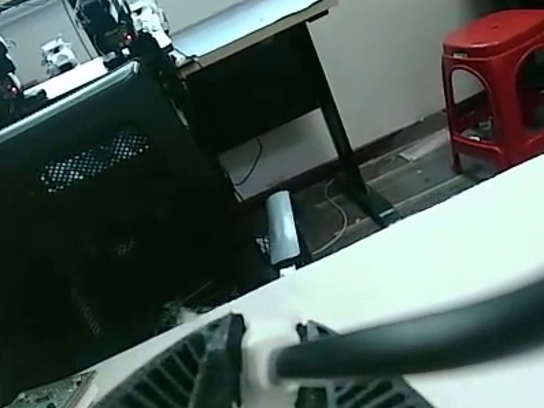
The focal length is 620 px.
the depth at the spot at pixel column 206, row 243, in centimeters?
That's 62 cm.
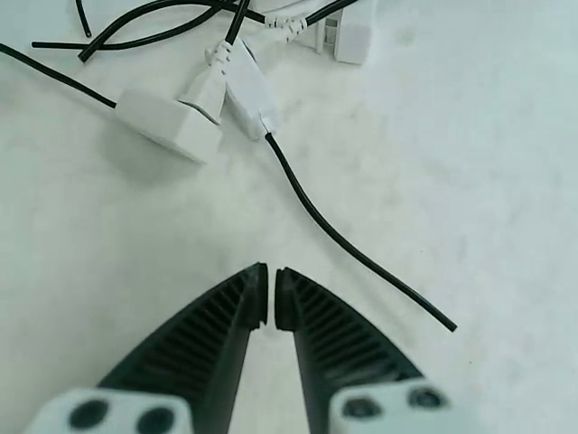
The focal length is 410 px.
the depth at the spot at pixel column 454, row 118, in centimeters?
That's 24 cm.
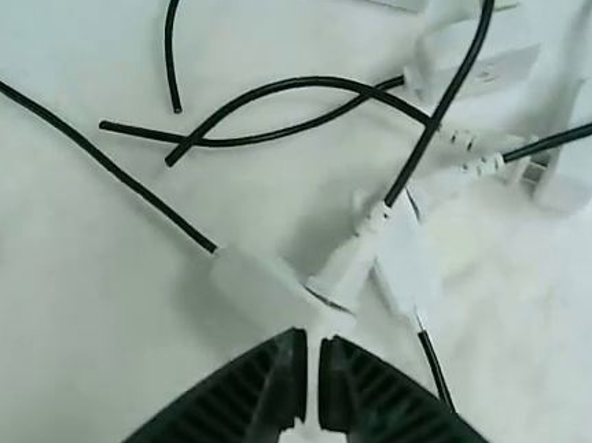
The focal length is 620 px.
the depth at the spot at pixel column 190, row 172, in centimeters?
That's 26 cm.
